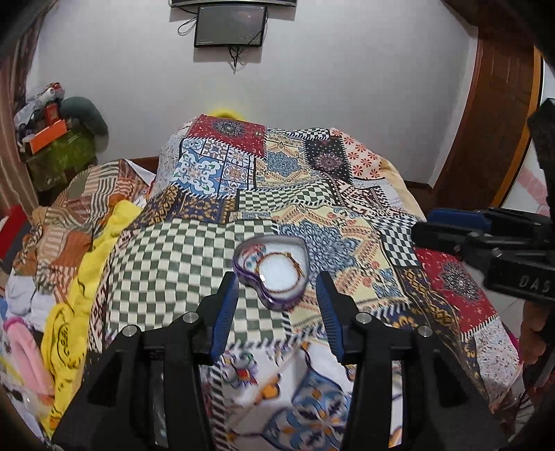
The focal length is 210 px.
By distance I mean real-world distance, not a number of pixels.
Question: Give me the direct distance from point 297,339 to point 425,153. Round it.
Answer: 217 cm.

Question: Along the camera's optical axis, how much farther is point 425,153 than point 295,379? Round it.
Answer: 148 cm.

Question: Distance between point 394,58 and point 136,281 please
Round it.
Answer: 184 cm.

Question: Compared with point 394,58, is point 330,296 farther from the camera?
Answer: Nope.

Question: How much greater is the camera distance to point 367,175 than to point 297,339? Round it.
Answer: 45 cm.

Question: Compute the norm of the vector from point 367,175 to point 330,296. Round it.
Answer: 66 cm.

Question: In this picture, how far from the camera is point 136,281? Round it.
Answer: 23 cm.

